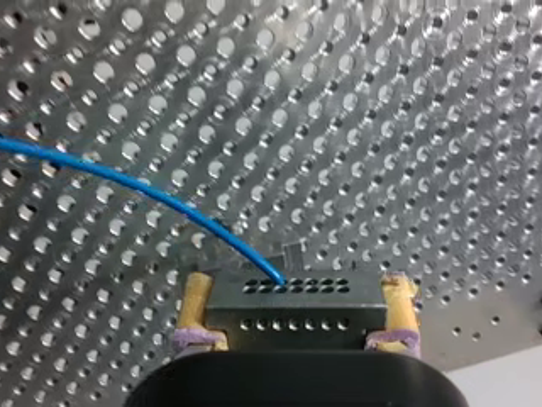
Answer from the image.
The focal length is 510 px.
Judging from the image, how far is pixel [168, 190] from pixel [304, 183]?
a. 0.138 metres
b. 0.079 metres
b. 0.079 metres

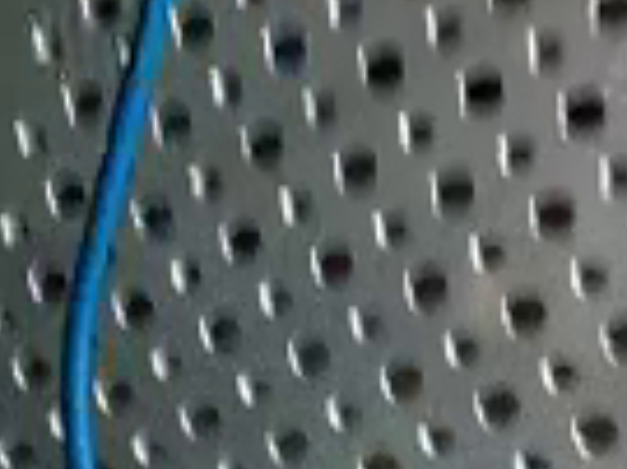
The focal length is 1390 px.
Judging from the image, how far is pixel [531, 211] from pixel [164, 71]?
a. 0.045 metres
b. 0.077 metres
b. 0.077 metres

